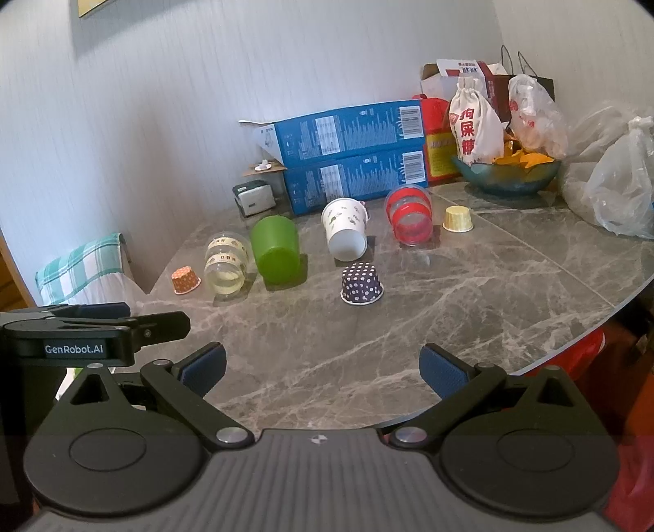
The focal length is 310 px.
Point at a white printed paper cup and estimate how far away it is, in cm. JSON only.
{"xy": [346, 228], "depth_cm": 38.0}
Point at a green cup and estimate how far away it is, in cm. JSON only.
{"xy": [275, 249], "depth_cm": 37.0}
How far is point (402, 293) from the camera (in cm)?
32.1
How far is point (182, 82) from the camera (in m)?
0.643
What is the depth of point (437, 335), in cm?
25.6
